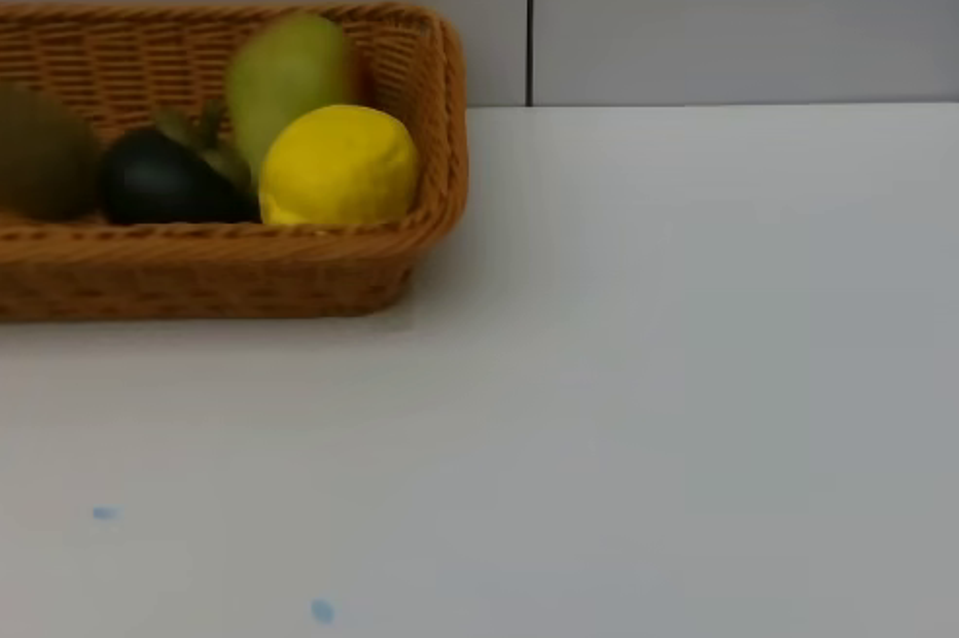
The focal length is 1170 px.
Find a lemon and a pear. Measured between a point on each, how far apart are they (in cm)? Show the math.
Lemon: at (341, 164), depth ≈ 50.7 cm
Pear: at (294, 70), depth ≈ 54.5 cm
Gap in the image plane ≈ 5.9 cm
Depth gap = 54.5 − 50.7 = 3.8 cm
Total distance = √(gap in the image plane² + depth gap²) = √(5.9² + 3.8²) = 7.0 cm
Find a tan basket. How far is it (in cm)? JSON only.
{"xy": [117, 63], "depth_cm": 60.9}
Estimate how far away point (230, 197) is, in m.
0.527
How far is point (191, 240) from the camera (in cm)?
47.6
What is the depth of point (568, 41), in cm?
65.1
